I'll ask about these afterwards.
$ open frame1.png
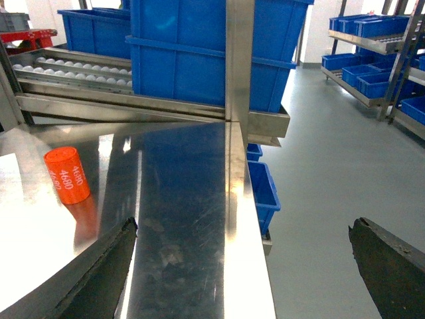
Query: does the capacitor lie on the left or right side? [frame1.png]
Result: left
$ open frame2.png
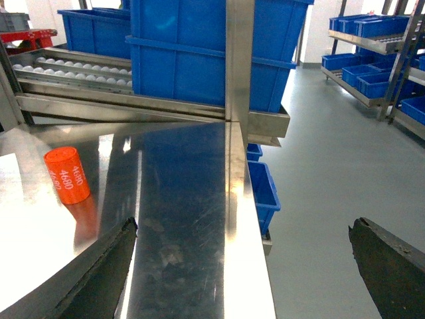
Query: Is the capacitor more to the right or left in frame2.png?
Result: left
